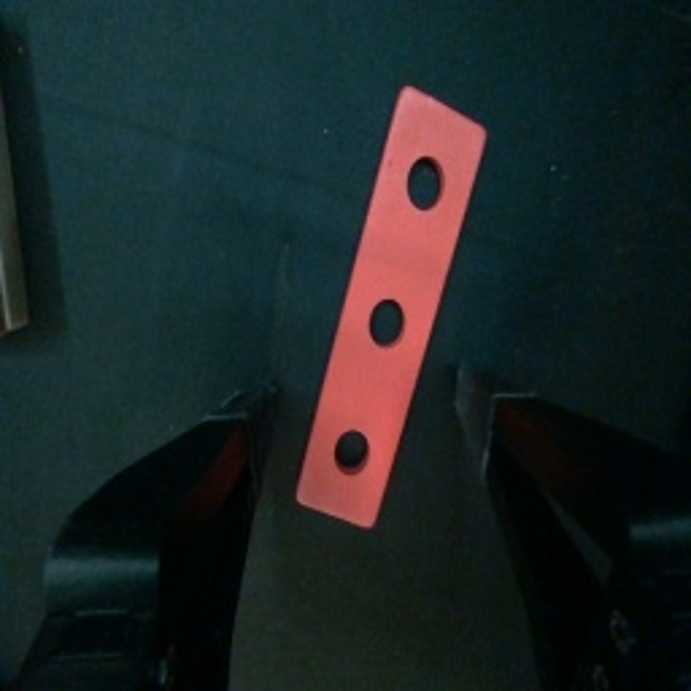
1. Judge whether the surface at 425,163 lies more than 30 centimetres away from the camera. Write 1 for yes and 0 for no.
0
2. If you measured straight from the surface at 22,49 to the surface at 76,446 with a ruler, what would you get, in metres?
About 0.093 metres, straight-line.
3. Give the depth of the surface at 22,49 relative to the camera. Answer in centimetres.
12.4 centimetres or so.
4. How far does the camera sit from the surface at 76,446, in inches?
It's about 5.6 inches away.
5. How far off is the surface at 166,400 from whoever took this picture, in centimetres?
It's about 14.1 centimetres away.
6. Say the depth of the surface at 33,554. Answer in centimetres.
Roughly 14.6 centimetres from the viewpoint.
